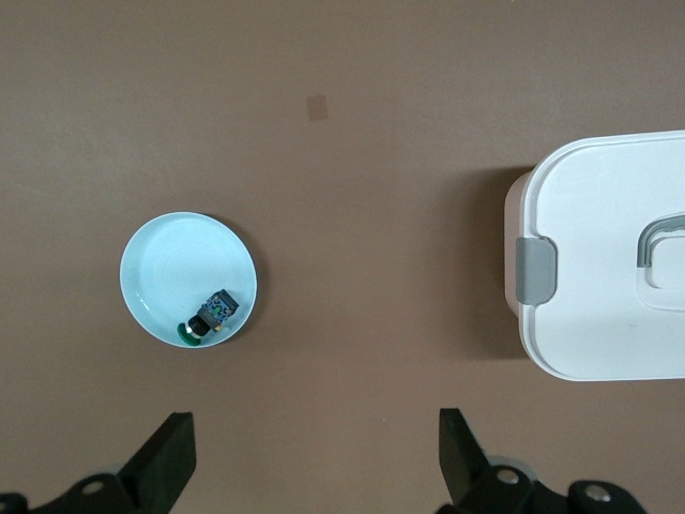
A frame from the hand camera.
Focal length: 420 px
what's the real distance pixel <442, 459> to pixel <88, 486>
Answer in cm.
It comes to 10.7 centimeters.
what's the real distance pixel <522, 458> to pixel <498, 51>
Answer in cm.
It comes to 55.3 centimeters.
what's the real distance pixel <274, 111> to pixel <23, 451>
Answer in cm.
It comes to 63.6 centimeters.
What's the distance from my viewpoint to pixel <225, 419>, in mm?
Around 606 millimeters.
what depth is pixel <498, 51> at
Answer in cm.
50.3 centimeters, roughly.
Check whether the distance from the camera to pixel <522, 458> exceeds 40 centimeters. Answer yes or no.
Yes.
